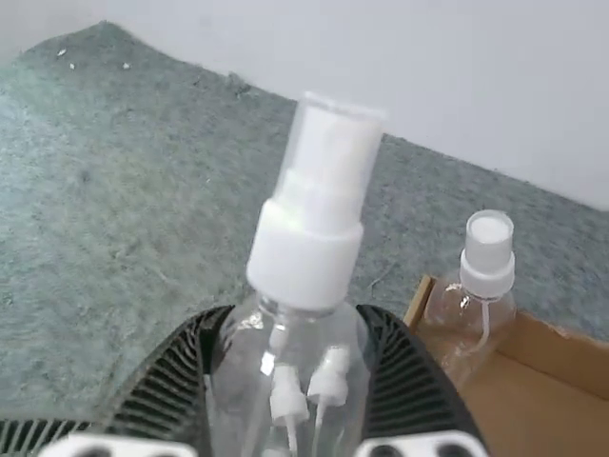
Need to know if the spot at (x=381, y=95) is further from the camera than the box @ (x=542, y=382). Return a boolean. True
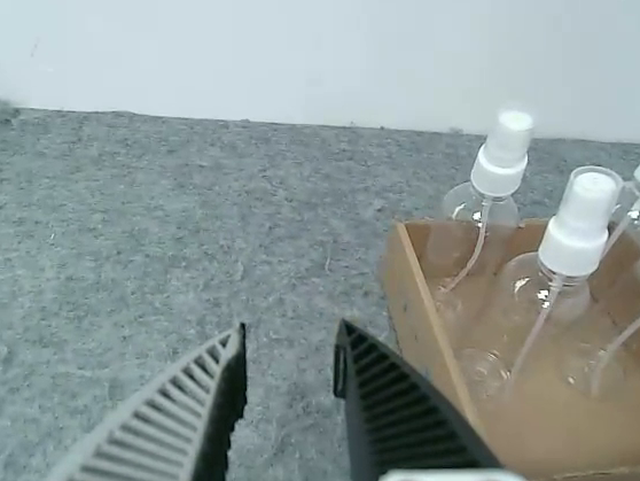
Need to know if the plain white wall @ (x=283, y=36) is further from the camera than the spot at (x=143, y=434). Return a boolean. True
